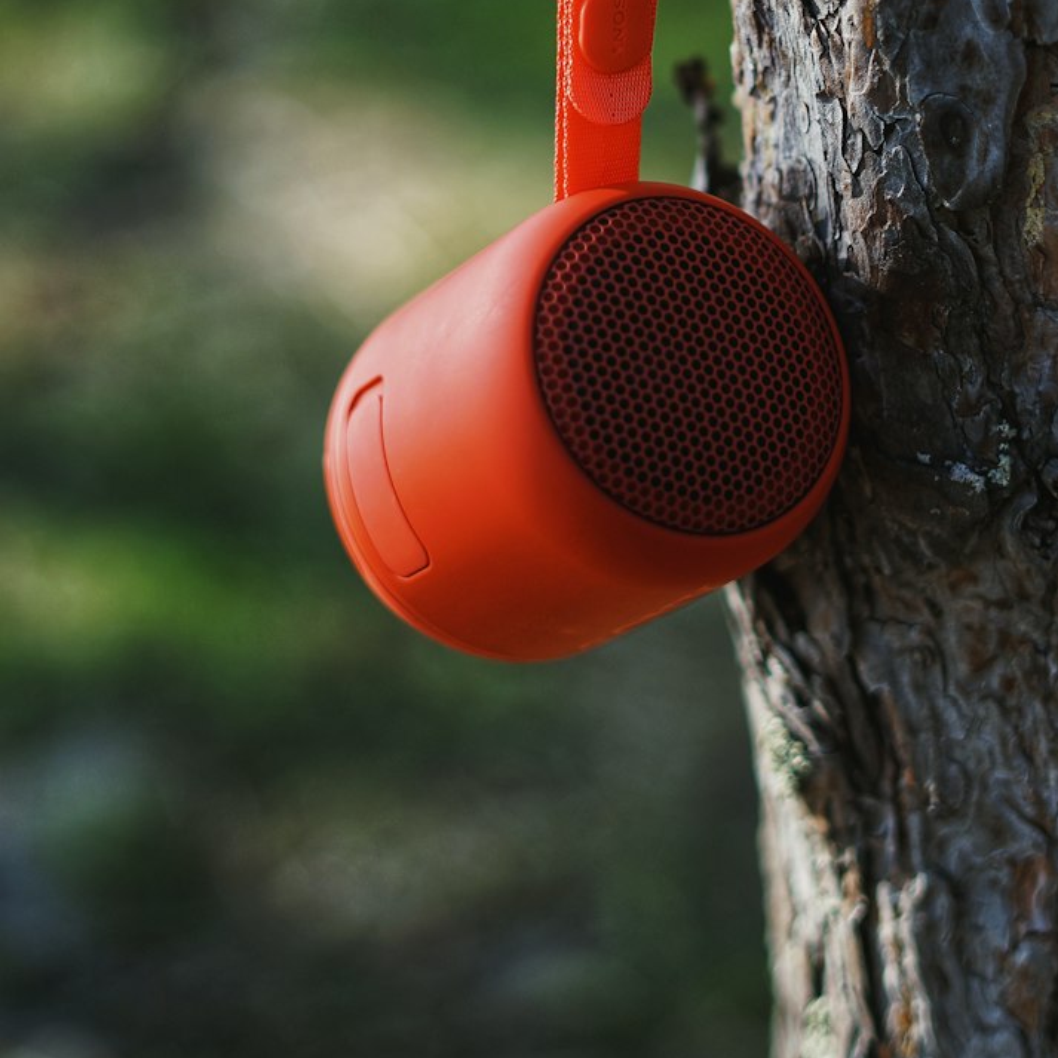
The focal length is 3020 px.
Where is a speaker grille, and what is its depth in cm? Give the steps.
Position in the image: (689, 365)
Edge pixels: (604, 214), (772, 517)
Size in pixels = sqrt((772 - 604)^2 + (517 - 214)^2) = 346 px
True size ≈ 6.2 cm
Distance = focal length * true size / size in pixels = 3020 * 6.2 / 346 = 54.1 cm
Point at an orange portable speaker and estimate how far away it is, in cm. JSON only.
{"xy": [610, 290], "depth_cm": 53.8}
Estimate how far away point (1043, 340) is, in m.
0.544
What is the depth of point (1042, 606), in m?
0.560
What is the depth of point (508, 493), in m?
0.529
